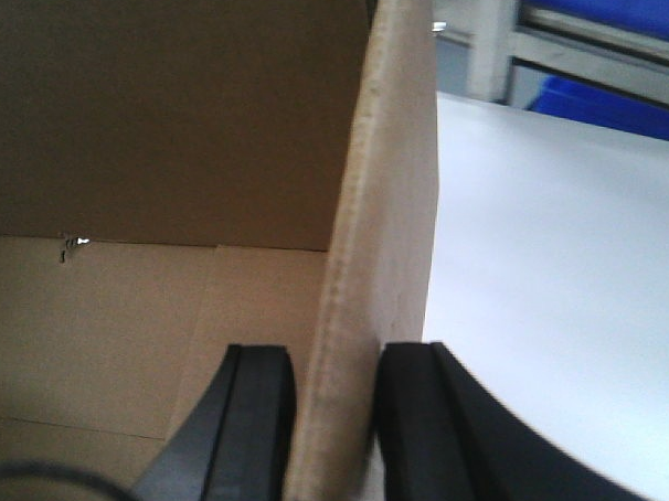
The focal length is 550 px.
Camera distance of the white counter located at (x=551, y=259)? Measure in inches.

22.0 inches.

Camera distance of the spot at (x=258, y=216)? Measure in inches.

12.7 inches.

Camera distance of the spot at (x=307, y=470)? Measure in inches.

3.0 inches.

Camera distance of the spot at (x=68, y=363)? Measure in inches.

14.4 inches.

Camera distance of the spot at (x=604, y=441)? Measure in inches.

18.3 inches.

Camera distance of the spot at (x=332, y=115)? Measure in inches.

9.5 inches.

